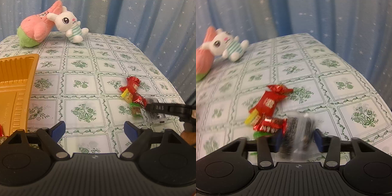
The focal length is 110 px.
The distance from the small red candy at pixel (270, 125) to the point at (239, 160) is 11.1 cm.
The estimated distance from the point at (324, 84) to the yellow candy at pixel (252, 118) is 16.1 cm.
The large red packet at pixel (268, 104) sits 19.4 cm from the camera.
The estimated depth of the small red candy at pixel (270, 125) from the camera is 16.5 cm.
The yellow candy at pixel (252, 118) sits 18.4 cm from the camera.
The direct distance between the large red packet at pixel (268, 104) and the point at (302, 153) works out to 10.5 cm.
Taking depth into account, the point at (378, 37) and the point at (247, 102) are 75.0 cm apart.
